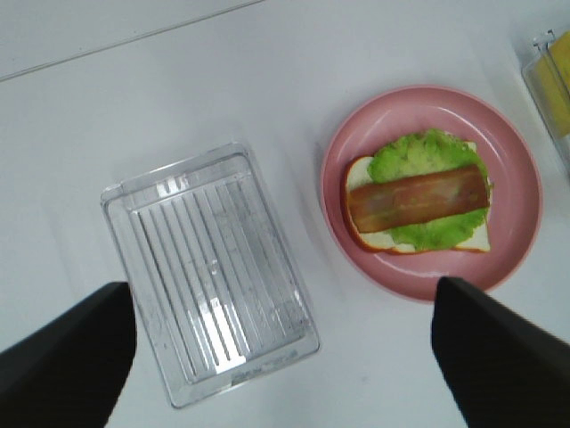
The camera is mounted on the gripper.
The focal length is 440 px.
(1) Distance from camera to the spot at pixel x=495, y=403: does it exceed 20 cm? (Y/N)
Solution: N.
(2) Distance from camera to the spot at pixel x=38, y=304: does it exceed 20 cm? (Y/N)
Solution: Y.
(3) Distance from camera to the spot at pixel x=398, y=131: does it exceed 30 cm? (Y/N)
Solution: Y.
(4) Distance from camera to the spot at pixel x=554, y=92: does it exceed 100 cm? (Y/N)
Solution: N.
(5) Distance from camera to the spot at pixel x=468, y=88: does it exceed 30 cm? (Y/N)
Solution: Y.
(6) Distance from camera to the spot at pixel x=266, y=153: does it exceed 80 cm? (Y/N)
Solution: N.
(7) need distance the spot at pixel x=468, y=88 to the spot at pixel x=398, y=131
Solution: The distance is about 9.2 cm.
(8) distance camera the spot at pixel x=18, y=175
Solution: Depth: 42.2 cm.
